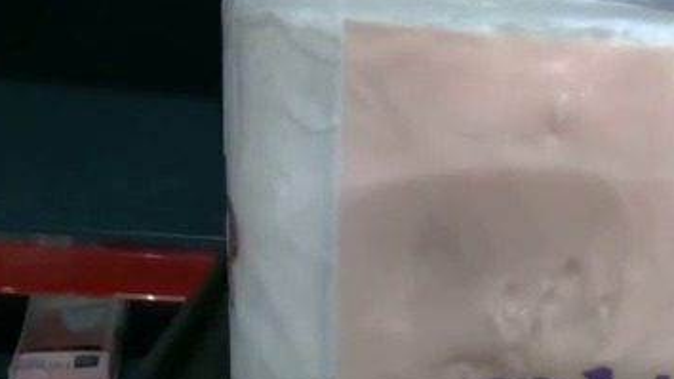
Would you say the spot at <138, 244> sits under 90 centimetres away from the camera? Yep
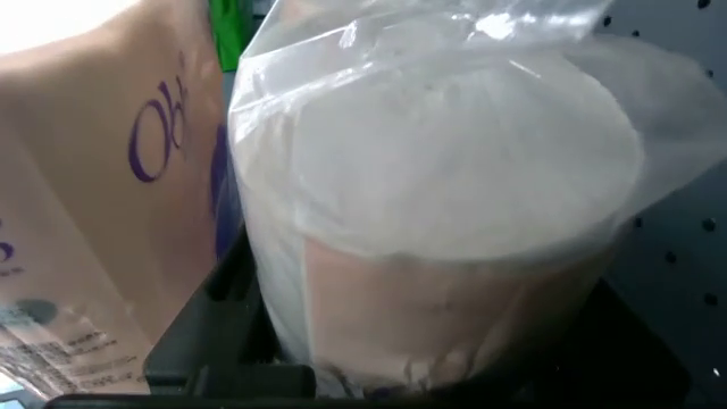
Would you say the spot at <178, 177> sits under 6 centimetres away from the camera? Nope
